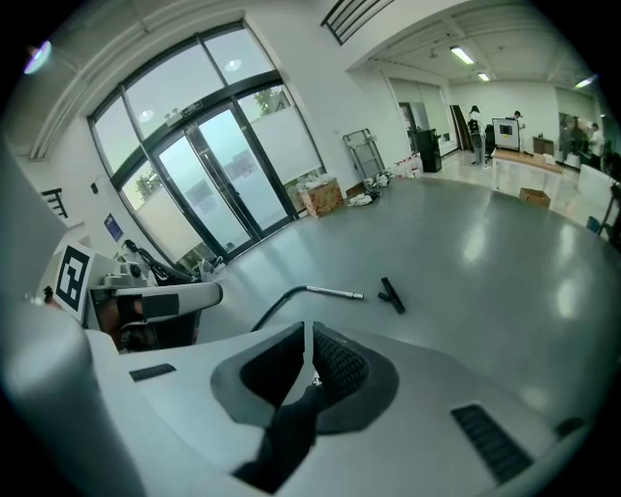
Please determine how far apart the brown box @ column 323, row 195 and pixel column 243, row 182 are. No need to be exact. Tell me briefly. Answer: approx 1.3 m
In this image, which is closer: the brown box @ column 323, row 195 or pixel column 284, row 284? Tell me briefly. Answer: The nearer one is pixel column 284, row 284.
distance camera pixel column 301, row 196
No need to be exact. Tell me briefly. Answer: It's about 2.6 m away.
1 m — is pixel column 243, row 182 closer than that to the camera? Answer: Nope
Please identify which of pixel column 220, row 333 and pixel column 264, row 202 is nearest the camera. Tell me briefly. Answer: Pixel column 220, row 333, it seems.
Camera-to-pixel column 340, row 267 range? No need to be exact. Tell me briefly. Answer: 1.3 m from the camera.
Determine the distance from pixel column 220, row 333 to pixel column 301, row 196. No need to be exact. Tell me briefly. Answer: Close to 2.4 m.
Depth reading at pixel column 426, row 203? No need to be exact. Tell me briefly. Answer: Around 1.5 m.
